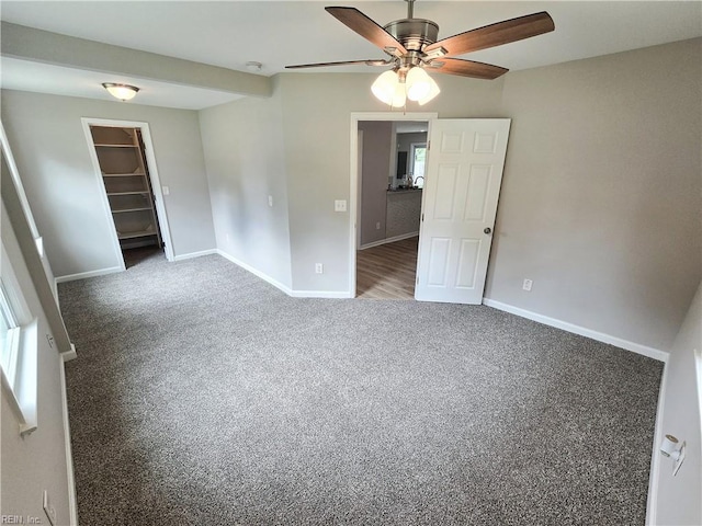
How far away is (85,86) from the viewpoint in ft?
10.3

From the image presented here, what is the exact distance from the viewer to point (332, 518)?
1.43 metres

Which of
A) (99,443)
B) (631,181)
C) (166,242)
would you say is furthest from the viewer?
(166,242)

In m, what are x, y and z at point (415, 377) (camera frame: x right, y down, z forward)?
(0.49, 0.87, 2.33)

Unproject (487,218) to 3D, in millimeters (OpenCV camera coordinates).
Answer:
(1399, -455, 3131)

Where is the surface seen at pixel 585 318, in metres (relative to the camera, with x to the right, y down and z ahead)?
(2.18, 0.52, 2.84)

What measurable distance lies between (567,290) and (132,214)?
657 centimetres

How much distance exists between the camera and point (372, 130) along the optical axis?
5.09 meters

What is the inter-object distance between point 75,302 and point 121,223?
2.42 m

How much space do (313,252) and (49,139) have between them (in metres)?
3.40

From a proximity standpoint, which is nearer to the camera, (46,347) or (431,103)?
(46,347)

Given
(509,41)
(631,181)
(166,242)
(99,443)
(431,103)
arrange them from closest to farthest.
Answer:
(509,41) < (99,443) < (631,181) < (431,103) < (166,242)

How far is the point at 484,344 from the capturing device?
2736 millimetres

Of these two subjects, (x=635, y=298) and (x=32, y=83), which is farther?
(x=32, y=83)

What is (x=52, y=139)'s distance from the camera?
11.9 feet

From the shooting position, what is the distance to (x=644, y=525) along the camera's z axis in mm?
1399

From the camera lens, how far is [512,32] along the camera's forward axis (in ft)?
3.89

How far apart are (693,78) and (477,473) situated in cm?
289

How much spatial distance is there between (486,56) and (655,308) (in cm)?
244

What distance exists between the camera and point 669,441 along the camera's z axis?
1.38 meters

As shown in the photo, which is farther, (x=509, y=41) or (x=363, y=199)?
(x=363, y=199)

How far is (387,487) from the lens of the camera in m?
1.56

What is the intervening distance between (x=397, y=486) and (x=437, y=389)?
786 millimetres
